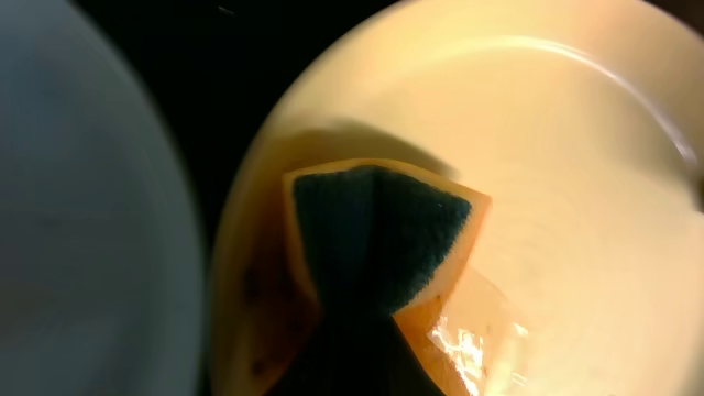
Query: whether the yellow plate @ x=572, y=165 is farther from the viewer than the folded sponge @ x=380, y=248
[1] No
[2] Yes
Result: [2] Yes
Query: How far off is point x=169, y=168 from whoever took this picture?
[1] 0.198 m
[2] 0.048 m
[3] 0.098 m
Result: [3] 0.098 m
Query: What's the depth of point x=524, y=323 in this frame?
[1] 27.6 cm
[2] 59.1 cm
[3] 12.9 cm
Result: [3] 12.9 cm
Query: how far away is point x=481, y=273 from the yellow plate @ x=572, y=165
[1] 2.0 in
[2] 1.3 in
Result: [1] 2.0 in
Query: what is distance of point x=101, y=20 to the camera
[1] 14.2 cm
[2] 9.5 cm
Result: [2] 9.5 cm
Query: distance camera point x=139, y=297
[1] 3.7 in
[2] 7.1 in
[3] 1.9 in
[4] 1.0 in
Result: [1] 3.7 in
